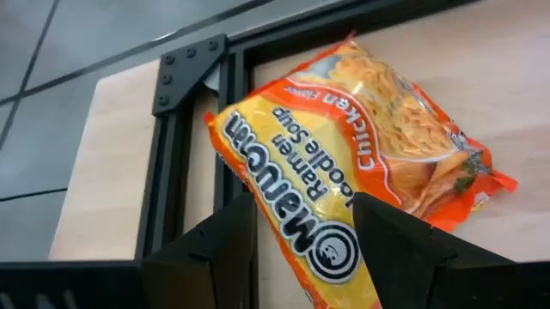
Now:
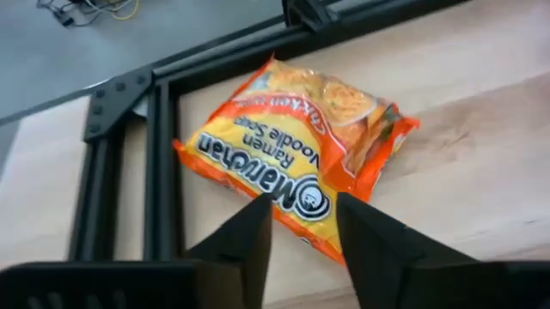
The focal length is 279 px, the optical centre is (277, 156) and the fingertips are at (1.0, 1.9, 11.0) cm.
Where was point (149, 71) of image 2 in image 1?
[222, 36]
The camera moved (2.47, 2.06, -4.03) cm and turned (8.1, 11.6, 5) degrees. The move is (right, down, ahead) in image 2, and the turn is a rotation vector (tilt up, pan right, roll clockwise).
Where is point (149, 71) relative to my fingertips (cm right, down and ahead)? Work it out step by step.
In image 1: (222, 36)
Lens distortion: small
Corrected for the turn = (222, 36) rotated by (-8.1, -11.6, -5) degrees = (155, 82)
Disparity in y = 82 - 71 = 11 px
Pixels from centre = 82 - 156 = -74 px
Depth = (focal length * move down - pixels from centre * move ahead) / disparity = (279 * 2.06 - (-74) * (-4.03)) / 11 = (574.74 - 298.22) / 11 = 276.52 / 11 = 25.1 cm
Right of the camera = (x - centre x) * depth / focal length = (149 - 277) * 25.1 / 279 = -11.5 cm
Down from the camera = (y - centre y) * depth / focal length = (71 - 156) * 25.1 / 279 = -7.6 cm
Offset = (right, down, depth) - fingertips = (-11.5, -7.6, 25.1) - (1.0, 1.9, 11.0) = (-12.5, -9.5, 14.1) cm
Between the fingers? no
